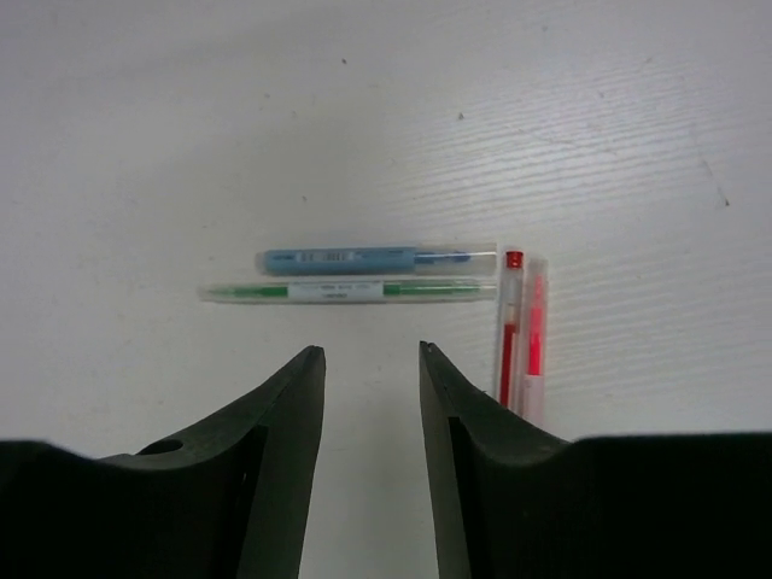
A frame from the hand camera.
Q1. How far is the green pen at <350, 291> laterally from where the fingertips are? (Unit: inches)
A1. 0.5 in left to line up with the green pen at <350, 291>.

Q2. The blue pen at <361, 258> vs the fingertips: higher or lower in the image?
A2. The blue pen at <361, 258> is higher in the image.

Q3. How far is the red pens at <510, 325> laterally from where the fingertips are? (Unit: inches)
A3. Maybe 2.5 in right.

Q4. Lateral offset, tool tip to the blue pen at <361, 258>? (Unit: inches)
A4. That's 0.3 in left.

